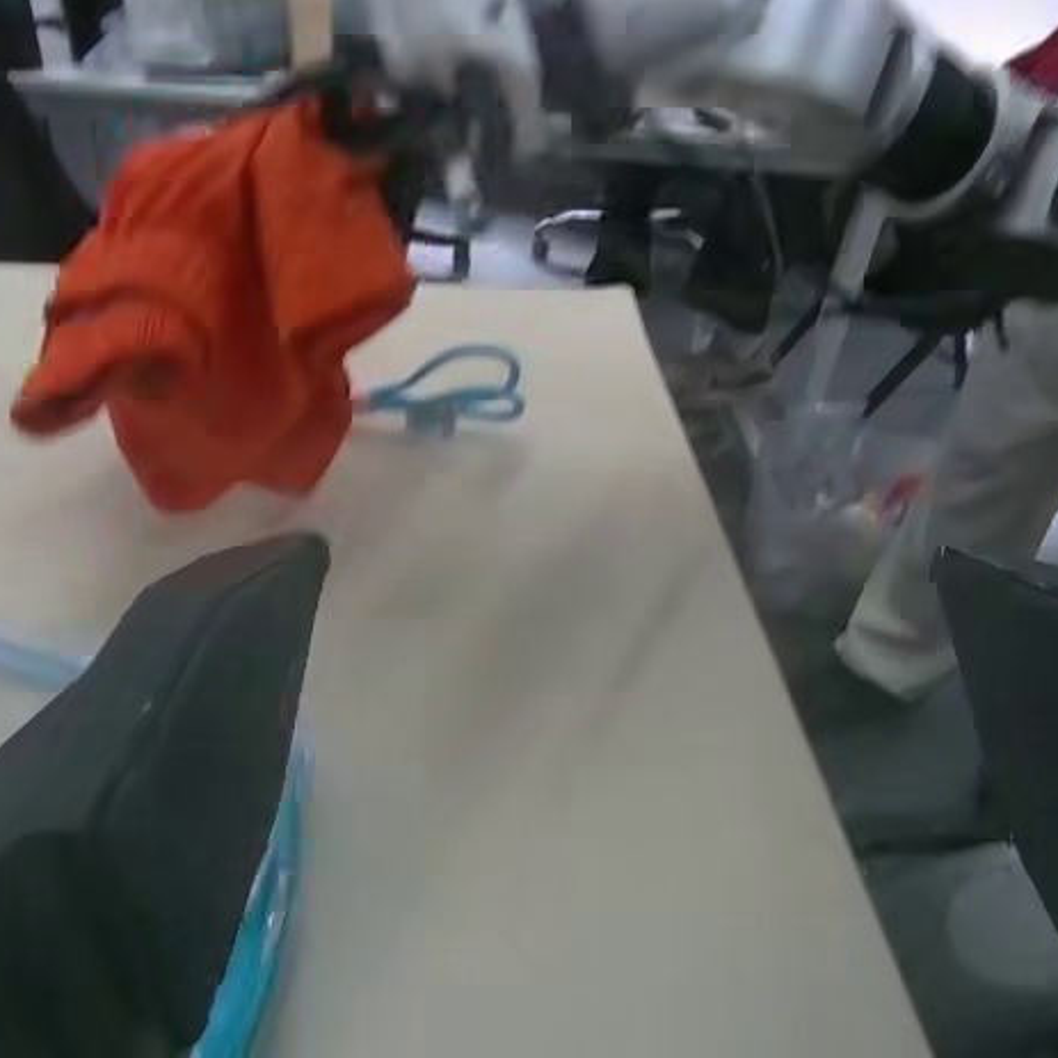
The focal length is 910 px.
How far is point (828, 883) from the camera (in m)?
0.306
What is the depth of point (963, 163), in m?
0.367
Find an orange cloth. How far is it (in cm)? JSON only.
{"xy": [238, 263], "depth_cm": 36.5}
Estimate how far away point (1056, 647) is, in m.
0.079
